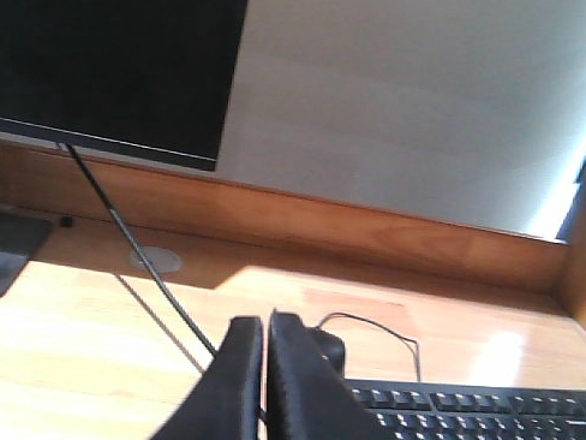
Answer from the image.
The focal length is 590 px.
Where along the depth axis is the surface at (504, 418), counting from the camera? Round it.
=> 0.55 metres.
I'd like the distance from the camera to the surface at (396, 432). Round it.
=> 0.50 metres.
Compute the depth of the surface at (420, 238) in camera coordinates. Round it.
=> 0.87 metres.
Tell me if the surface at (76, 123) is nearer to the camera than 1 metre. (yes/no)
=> Yes.
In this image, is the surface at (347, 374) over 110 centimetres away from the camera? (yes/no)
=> No.
